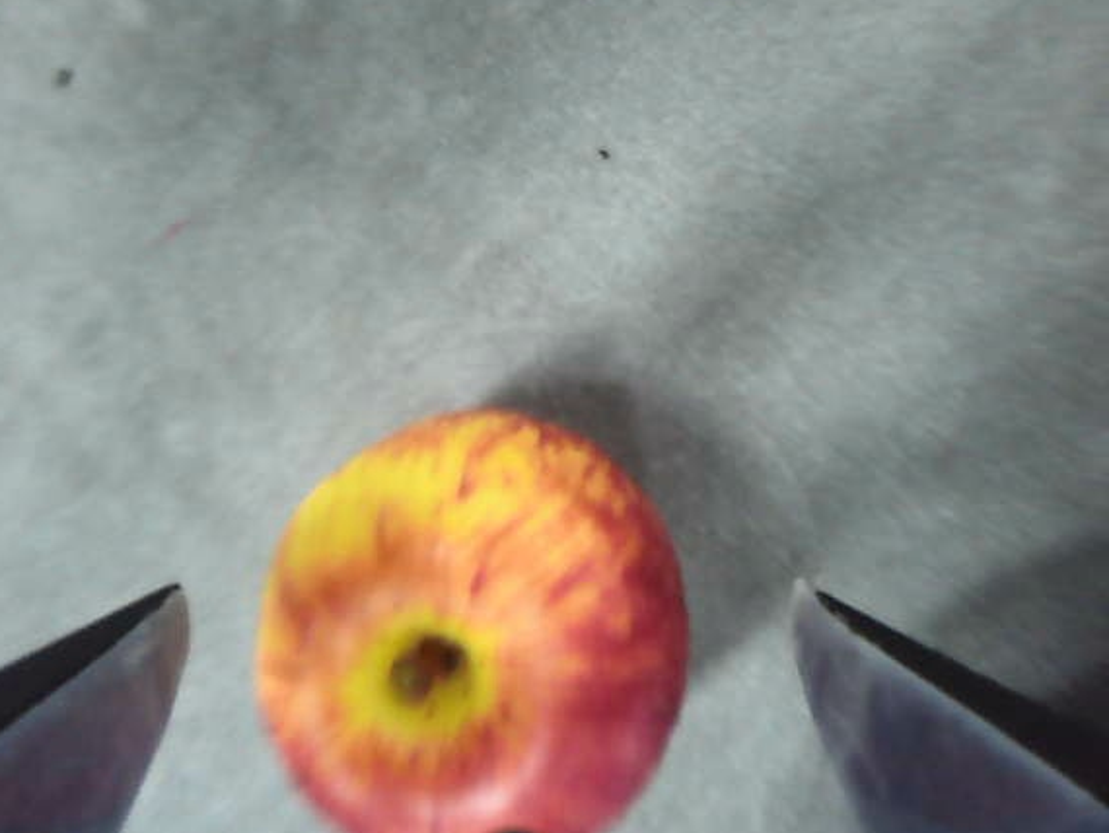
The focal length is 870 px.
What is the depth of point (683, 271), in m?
0.180
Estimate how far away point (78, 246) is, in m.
0.200
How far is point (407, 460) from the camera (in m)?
0.133
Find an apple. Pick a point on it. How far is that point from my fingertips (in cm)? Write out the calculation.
Where the fingertips would meet: at (501, 608), depth ≈ 13.4 cm
Apple: at (475, 635), depth ≈ 12.6 cm
Ahead = object depth - fingertip depth = 12.6 - 13.4 = -0.8 cm
Right of the fingertips ≈ -0.4 cm
Down from the fingertips ≈ 0.2 cm
Distance = √(ahead² + right² + down²) = √((-0.8)² + (-0.4)² + 0.2²) = 0.9 cm
